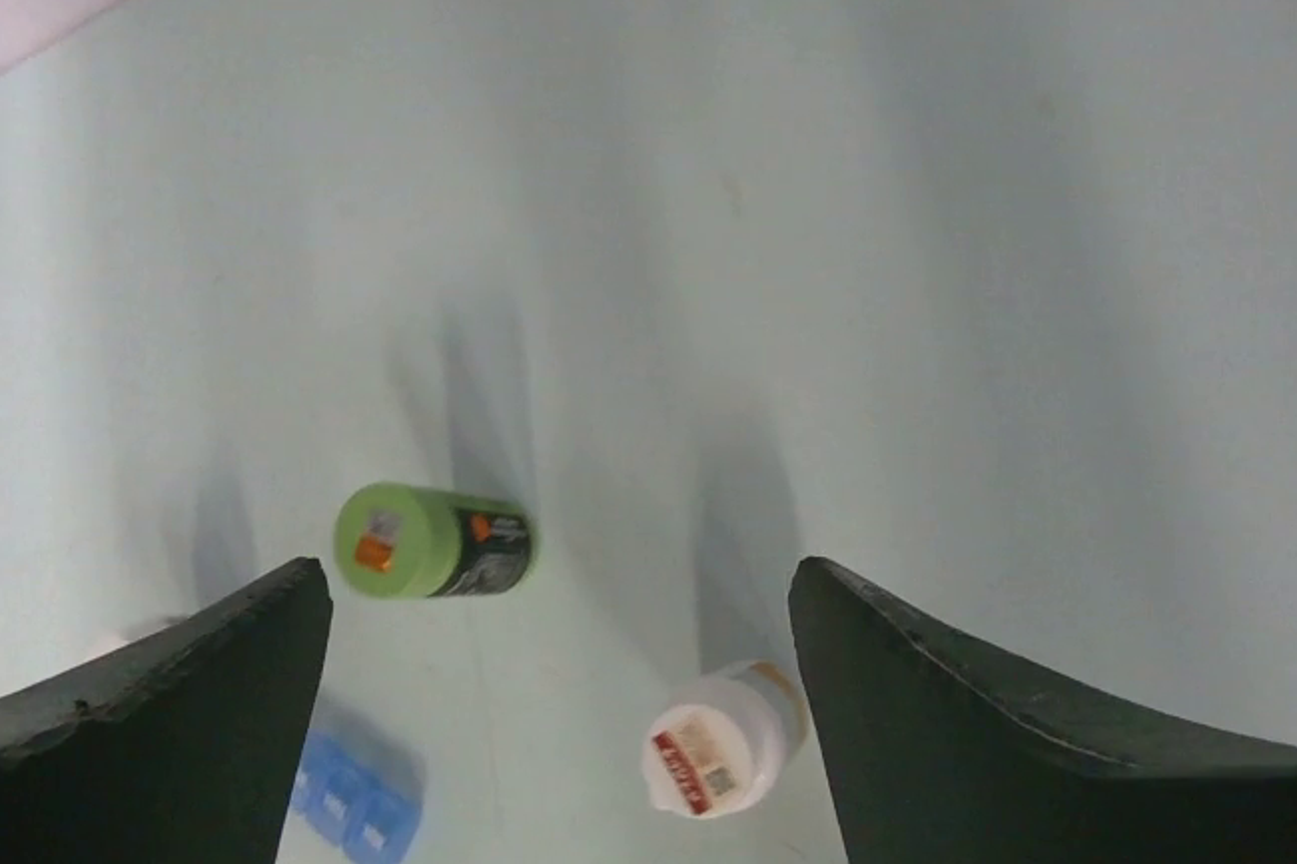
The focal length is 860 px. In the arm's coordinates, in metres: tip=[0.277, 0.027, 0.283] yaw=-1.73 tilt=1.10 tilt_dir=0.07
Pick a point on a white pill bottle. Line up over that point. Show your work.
White pill bottle: at (727, 733)
Where the gripper would land: (804, 604)
Offset right in the image ≈ -0.012 m
Offset up in the image ≈ -0.045 m
Image right, in the arm's axes = (cos(yaw), sin(yaw)) = (cos(-1.73), sin(-1.73)) = (-0.159, -0.987)
Image up, in the arm's axes = (-sin(yaw), cos(yaw)) = (0.987, -0.159)
Move = offset right × image right + offset up × image up = -0.012 × (-0.159, -0.987) + (-0.045) × (0.987, -0.159) = (-0.043, 0.019) m
New position = tip + move = (0.277, 0.027) + (-0.043, 0.019) = (0.234, 0.046) m
Distance to move = √((-0.043)² + 0.019²) = 0.047 m
Already lined up (within 0.02 m)? 0.047 ≥ 0.02, so no
